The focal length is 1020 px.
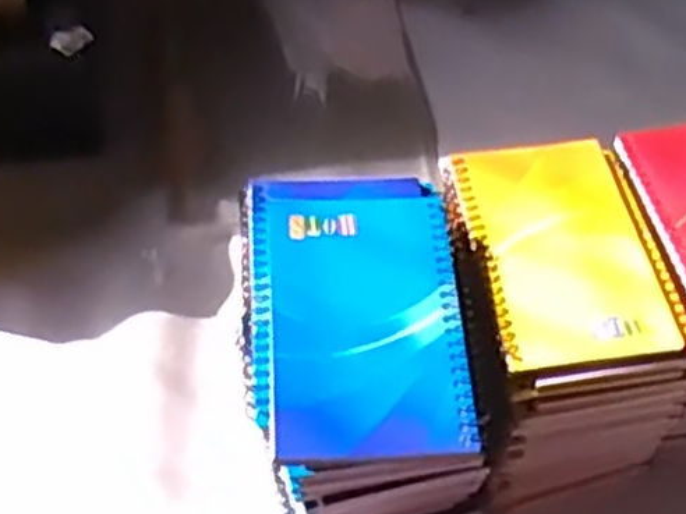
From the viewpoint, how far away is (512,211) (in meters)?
0.50

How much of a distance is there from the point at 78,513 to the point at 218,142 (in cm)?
26.3

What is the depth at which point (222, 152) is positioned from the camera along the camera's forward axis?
66.5cm

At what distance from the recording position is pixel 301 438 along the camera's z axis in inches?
15.77

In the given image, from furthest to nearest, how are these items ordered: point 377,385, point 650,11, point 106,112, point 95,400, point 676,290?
1. point 650,11
2. point 106,112
3. point 95,400
4. point 676,290
5. point 377,385

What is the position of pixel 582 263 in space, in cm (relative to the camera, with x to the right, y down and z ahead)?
(11.4, 0.3, 48.1)

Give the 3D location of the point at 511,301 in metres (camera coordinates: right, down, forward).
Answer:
(0.078, 0.021, 0.466)

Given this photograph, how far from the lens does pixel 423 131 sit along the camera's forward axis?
26.42 inches

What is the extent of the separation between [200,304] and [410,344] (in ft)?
0.63

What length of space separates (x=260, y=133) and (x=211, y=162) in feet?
0.16

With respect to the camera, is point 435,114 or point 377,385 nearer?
point 377,385

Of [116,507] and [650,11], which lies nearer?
[116,507]

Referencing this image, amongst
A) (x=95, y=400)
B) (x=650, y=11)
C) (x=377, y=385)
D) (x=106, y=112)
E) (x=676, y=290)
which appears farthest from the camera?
(x=650, y=11)

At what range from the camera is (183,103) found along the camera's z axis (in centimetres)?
69.4

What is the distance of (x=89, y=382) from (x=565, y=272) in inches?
9.98

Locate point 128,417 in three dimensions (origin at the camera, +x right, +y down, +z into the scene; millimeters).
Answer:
(-108, 81, 527)

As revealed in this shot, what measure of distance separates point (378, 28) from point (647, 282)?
34.6 cm

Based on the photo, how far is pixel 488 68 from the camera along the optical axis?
0.73 meters

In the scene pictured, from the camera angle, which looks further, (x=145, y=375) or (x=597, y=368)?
(x=145, y=375)

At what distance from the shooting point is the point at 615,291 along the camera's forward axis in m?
0.47

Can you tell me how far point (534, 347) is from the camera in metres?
0.45

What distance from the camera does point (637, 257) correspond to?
0.48 meters
